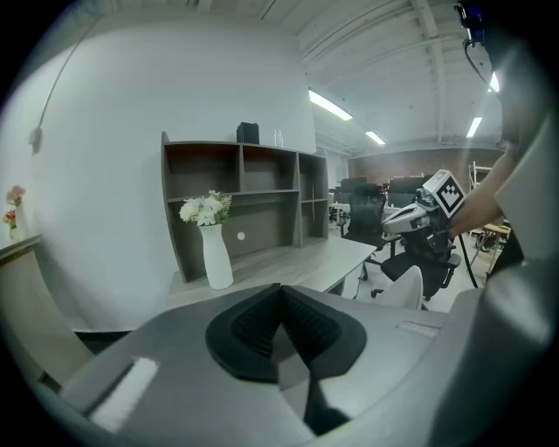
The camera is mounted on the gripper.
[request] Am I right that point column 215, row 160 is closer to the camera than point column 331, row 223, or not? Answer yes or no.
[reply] yes
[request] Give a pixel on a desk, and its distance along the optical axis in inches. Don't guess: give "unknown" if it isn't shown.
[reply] column 297, row 259, 26 inches
